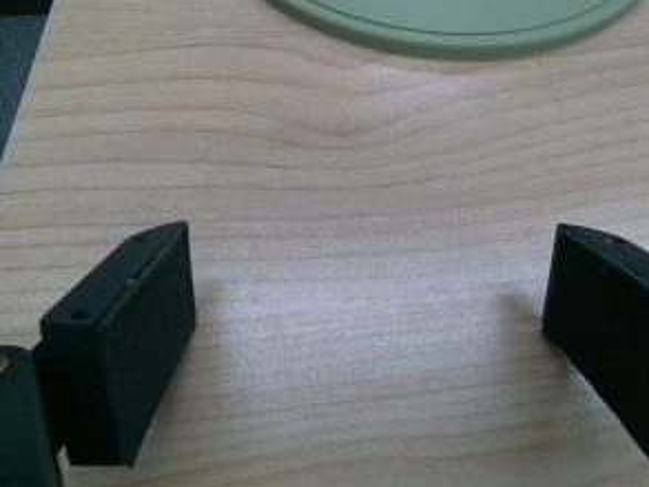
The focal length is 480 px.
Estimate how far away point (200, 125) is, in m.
0.128
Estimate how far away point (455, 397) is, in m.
0.095
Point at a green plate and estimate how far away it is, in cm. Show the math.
Location: (446, 9)
Opposite edges: (282, 8), (625, 8)
Size in the image = 625 - 282 = 343 px
Actual size: about 10.4 cm
Depth = focal length * actual size / size in the image = 480 * 10.4 / 343 = 14.6 cm
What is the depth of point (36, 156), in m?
0.123
